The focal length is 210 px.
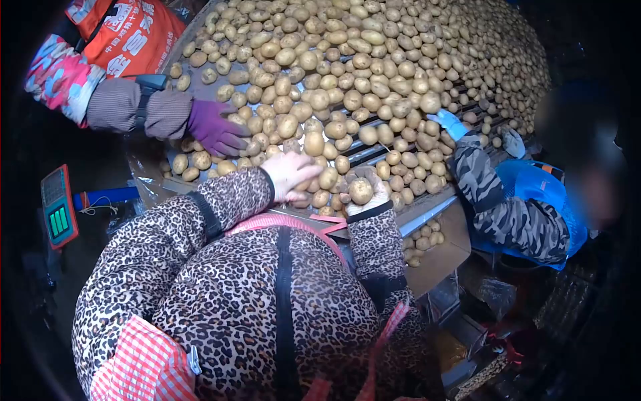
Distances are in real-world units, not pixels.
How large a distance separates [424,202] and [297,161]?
34.8cm

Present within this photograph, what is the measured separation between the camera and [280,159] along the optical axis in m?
0.413

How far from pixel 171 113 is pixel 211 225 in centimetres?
23.0

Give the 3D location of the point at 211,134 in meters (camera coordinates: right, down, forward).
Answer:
(-0.219, -0.144, 0.375)

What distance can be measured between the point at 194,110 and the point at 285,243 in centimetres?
31.0

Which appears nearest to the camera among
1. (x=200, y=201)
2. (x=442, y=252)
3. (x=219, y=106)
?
(x=200, y=201)

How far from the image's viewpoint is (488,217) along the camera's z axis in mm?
346

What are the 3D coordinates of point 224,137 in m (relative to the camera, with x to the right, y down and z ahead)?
(-0.192, -0.140, 0.391)

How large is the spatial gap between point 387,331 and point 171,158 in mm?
590

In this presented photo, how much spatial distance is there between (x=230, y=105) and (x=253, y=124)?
0.235 feet

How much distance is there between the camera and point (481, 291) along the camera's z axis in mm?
1163

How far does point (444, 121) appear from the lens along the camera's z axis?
0.422 metres

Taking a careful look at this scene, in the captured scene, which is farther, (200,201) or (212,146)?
(212,146)

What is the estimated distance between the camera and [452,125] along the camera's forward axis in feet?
1.367

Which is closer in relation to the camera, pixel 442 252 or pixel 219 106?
pixel 219 106

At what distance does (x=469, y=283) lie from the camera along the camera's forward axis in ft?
4.668

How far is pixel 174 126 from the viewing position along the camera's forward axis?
30.1 cm

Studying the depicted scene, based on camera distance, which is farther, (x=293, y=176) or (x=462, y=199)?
(x=462, y=199)

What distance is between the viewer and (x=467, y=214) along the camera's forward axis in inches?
19.59

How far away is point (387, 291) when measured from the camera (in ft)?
1.055

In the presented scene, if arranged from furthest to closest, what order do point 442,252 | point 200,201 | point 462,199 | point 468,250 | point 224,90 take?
1. point 442,252
2. point 468,250
3. point 462,199
4. point 224,90
5. point 200,201

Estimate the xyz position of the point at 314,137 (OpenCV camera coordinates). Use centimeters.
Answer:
(-0.2, -14.1, 43.0)

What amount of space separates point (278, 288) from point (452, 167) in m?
0.486
